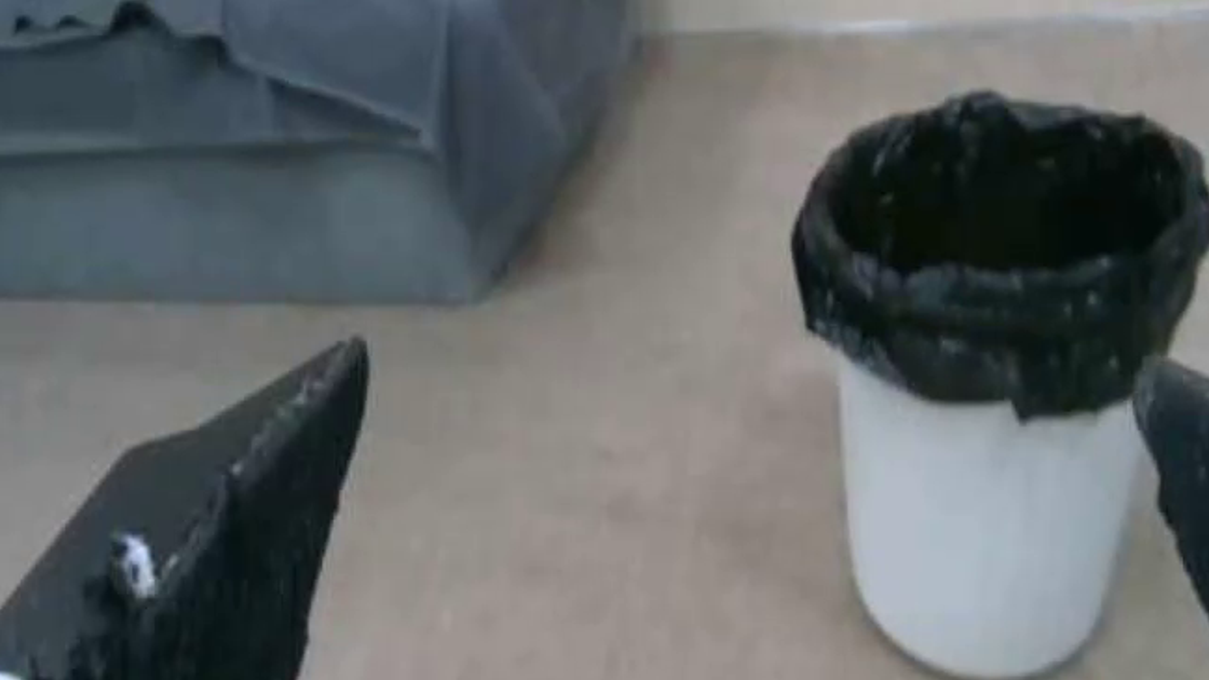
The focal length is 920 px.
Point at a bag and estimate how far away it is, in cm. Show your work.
Position in the image: (960, 289)
Edge pixels: (801, 210), (1192, 290)
Span in pixels = √((1192 - 801)² + (290 - 210)²) = 399 px
Actual span ≈ 24.0 cm
Distance = focal length · actual span / span in pixels = 920 · 24.0 / 399 = 55.3 cm
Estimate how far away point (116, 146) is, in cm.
113.1
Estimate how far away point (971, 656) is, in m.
0.650
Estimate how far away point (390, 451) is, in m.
0.954
